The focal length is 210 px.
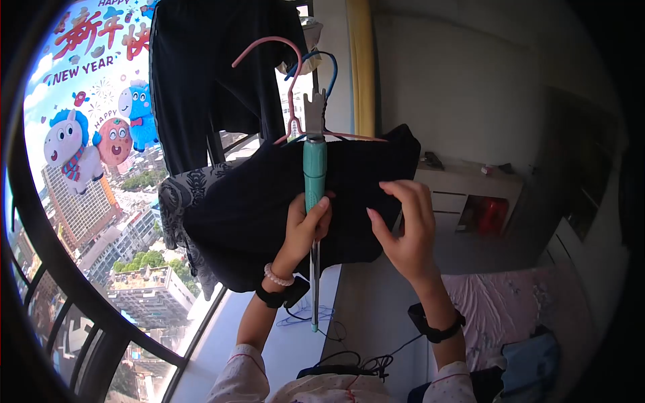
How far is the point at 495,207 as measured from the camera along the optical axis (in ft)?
6.392

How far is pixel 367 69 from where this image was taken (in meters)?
1.069

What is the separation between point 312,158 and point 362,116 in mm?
1102

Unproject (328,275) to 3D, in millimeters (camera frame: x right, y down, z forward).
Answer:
(49, 496, 1265)

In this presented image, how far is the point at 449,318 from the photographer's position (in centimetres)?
23.5

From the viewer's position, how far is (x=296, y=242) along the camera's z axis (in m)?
0.293

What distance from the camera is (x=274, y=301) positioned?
12.76 inches

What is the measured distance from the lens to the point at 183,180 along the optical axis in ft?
0.731

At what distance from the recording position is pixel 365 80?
109.6cm

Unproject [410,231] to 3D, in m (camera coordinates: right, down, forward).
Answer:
(0.100, 0.036, 0.213)

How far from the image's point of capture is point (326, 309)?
106.5 centimetres

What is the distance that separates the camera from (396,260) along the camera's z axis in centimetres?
23.7

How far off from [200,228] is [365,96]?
1180 mm

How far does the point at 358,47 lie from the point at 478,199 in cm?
213.8

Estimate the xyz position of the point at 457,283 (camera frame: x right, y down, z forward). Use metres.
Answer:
(0.907, 0.560, 1.062)

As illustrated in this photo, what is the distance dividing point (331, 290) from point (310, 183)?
3.574 feet
